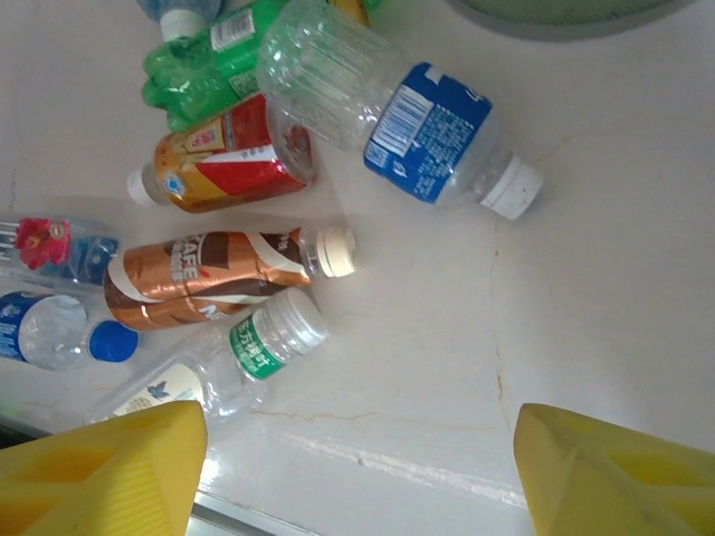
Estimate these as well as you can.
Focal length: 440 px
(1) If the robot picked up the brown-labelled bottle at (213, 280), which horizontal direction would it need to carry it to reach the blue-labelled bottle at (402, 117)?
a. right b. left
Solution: a
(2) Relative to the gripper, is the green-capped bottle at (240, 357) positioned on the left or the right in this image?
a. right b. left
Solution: b
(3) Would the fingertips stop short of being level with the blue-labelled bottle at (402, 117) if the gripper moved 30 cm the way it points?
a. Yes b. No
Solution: b
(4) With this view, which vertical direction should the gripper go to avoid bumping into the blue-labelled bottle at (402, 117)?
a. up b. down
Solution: b
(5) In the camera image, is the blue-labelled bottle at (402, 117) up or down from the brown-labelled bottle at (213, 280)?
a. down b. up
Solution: b
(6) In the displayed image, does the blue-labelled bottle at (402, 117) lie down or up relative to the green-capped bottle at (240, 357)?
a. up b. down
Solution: a
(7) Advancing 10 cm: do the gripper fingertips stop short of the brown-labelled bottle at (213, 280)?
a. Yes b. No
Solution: a
